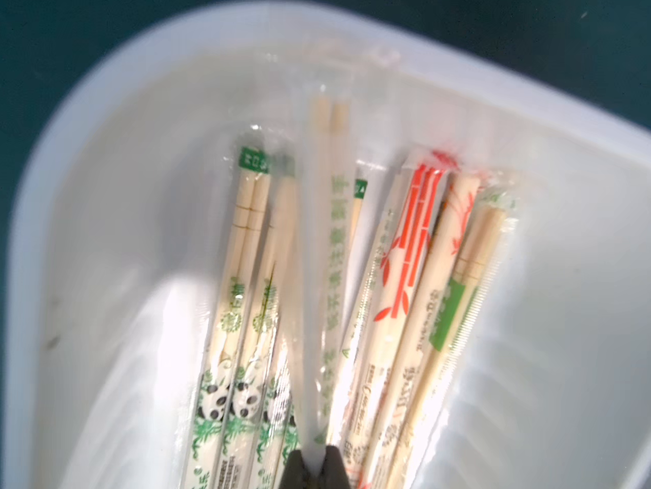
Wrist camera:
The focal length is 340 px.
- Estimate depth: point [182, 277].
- 0.124 m
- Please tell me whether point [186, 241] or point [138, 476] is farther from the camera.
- point [138, 476]
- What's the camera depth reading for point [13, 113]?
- 0.102 m
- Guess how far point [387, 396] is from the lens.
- 0.141 m
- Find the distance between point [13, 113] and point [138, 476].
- 0.139 m
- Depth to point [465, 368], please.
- 0.153 m
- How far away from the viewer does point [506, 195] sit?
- 0.133 m
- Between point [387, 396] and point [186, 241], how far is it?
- 0.097 m
